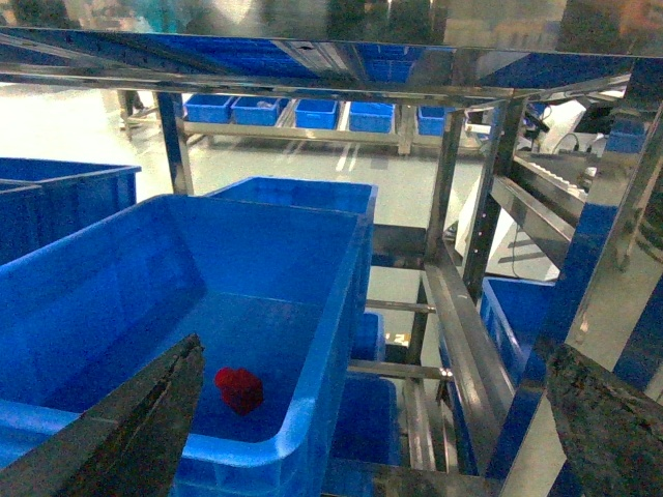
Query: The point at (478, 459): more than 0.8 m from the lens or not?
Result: no
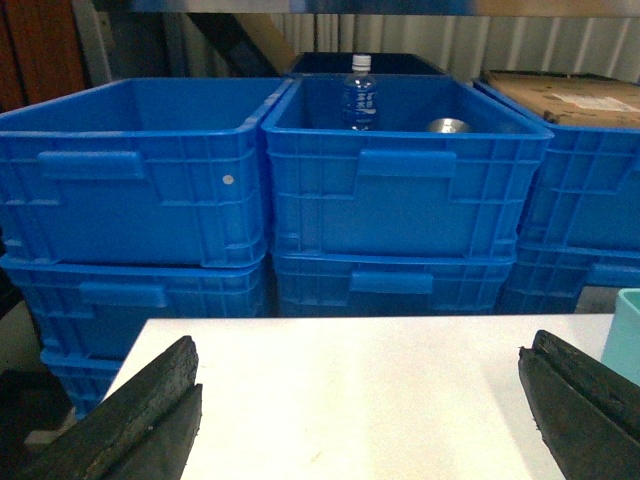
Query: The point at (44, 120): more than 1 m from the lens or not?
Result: no
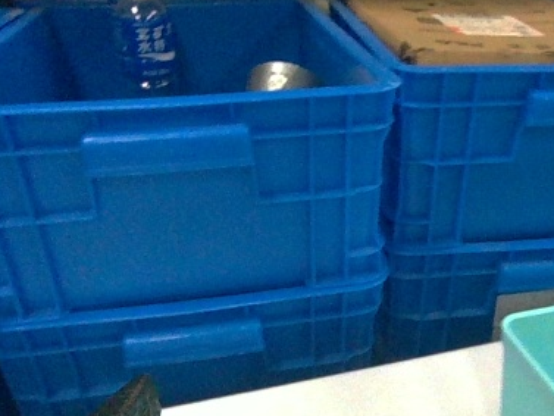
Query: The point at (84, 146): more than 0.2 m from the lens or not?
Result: yes
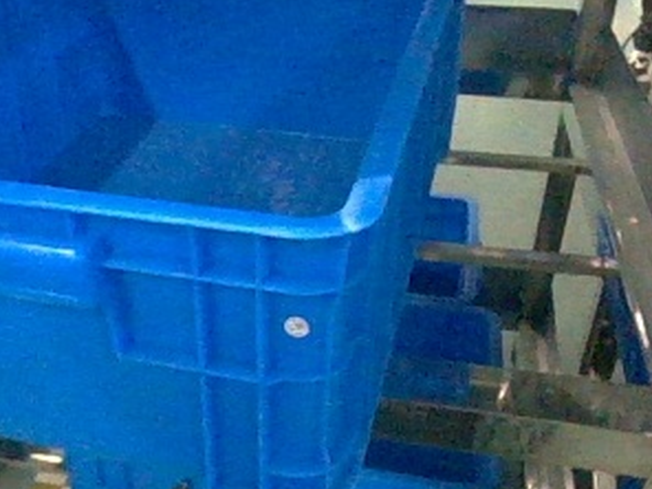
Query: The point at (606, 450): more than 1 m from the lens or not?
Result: no
